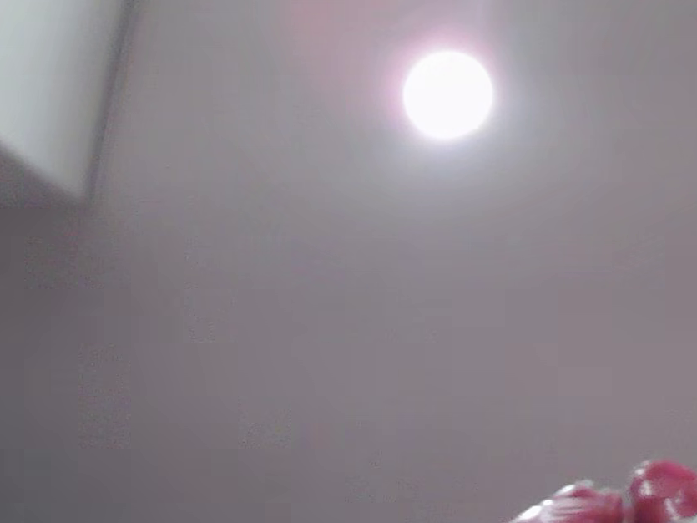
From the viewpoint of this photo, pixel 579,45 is 0.990 metres away.
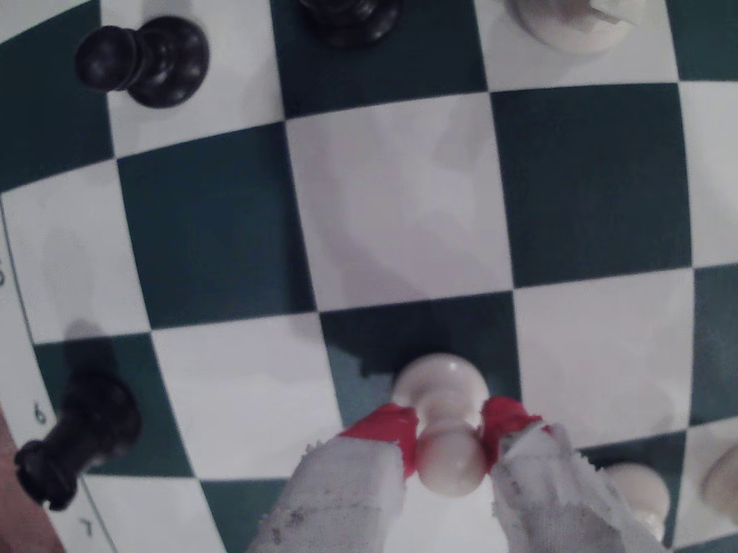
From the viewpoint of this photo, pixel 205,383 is 0.128 metres away.
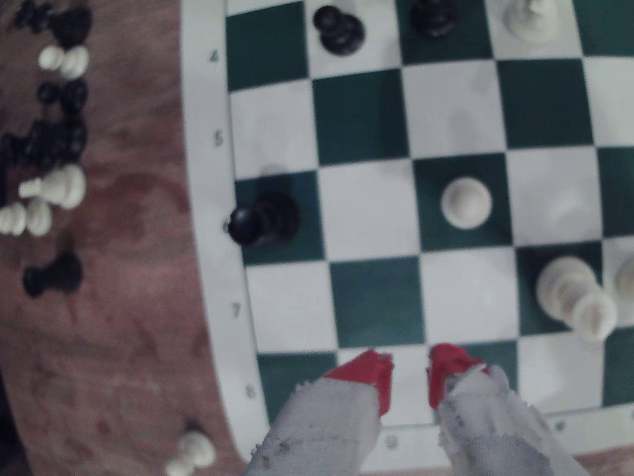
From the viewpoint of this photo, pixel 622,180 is 0.187 metres away.
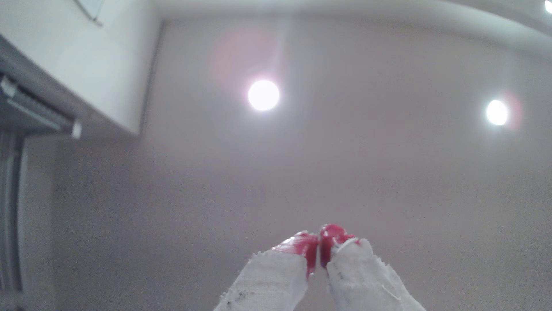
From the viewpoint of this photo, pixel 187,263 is 1.139 metres away.
